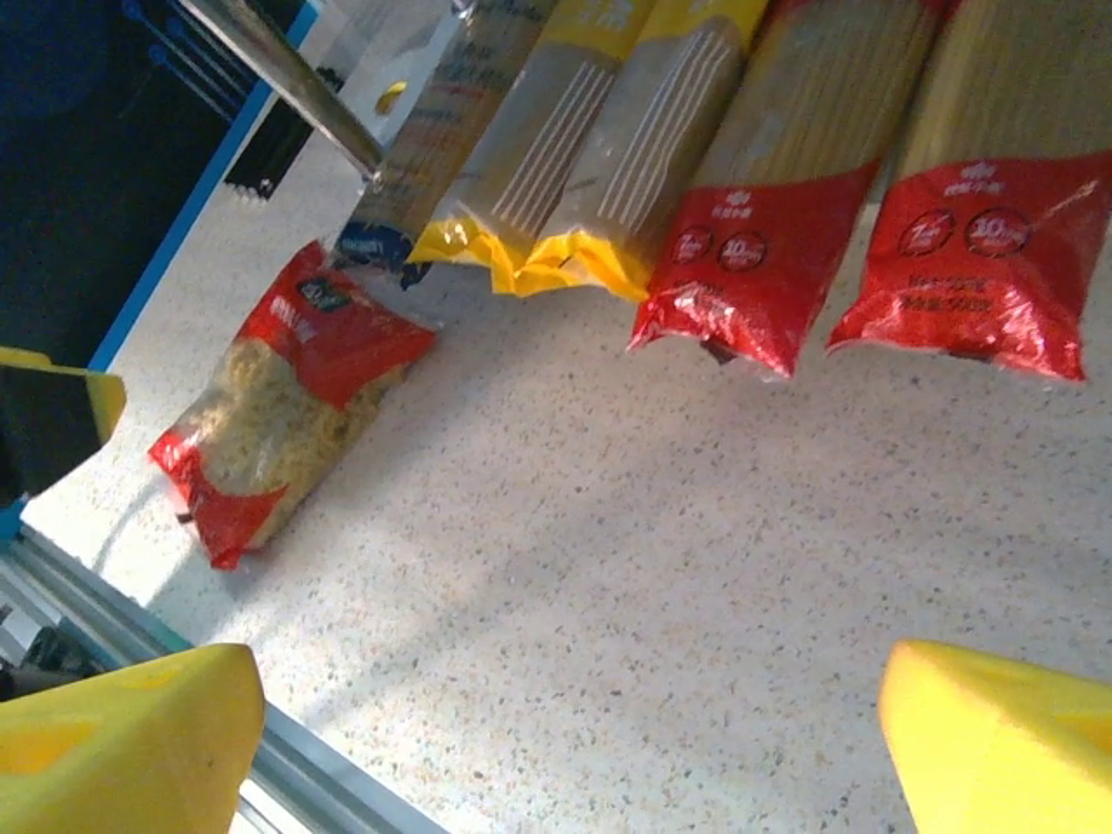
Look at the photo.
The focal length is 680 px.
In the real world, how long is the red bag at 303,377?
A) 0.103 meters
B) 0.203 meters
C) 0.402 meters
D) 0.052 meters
B
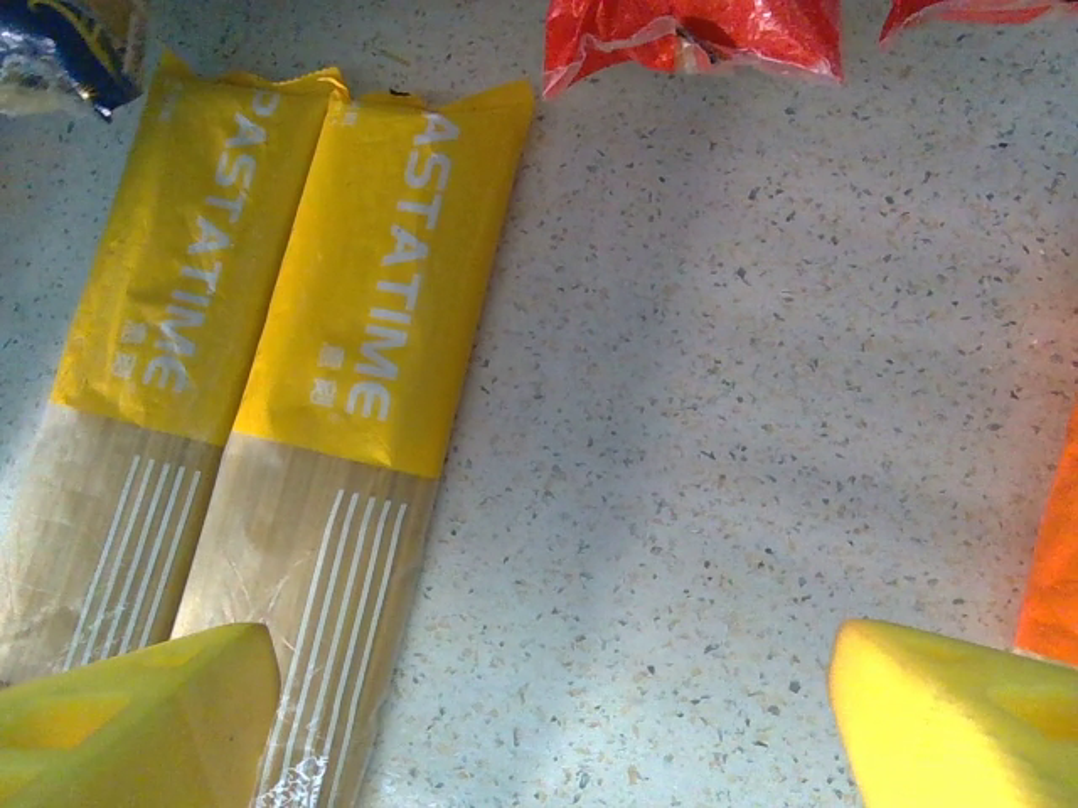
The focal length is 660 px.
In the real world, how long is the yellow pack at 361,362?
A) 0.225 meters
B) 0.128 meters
B
